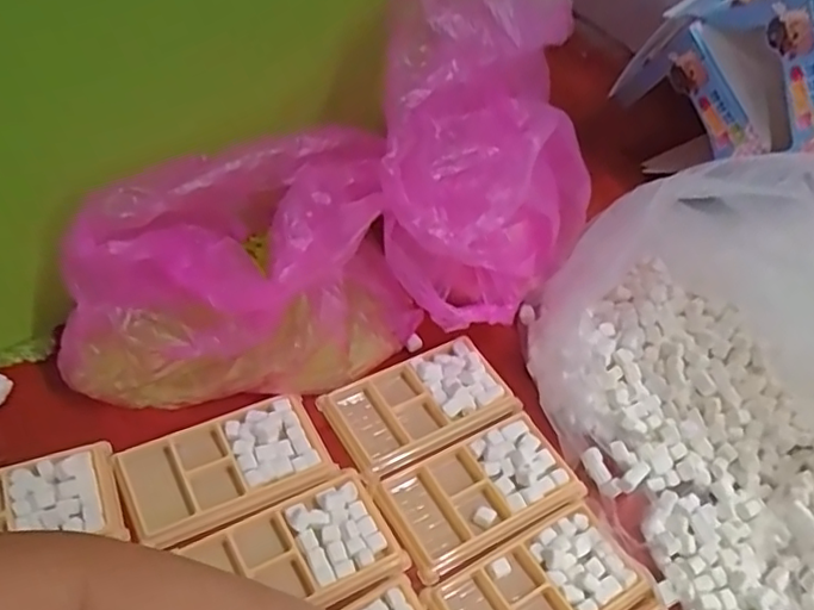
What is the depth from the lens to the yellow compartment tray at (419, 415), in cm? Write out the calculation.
Opposite edges: (341, 442), (493, 368)
Real span parallel to the image plane ≈ 13.0 cm
Span in the image = √((493 − 341)² + (442 − 368)²) = 169 px
Focal length ≈ 700 px
Depth = focal length × real span ÷ span in the image = 700 × 13.0 ÷ 169 = 53.8 cm
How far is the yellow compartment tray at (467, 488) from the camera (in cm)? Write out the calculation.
Opposite edges: (398, 537), (551, 445)
Real span parallel to the image plane ≈ 12.7 cm
Span in the image = √((551 − 398)² + (537 − 445)²) = 179 px
Depth = focal length × real span ÷ span in the image = 700 × 12.7 ÷ 179 = 49.7 cm
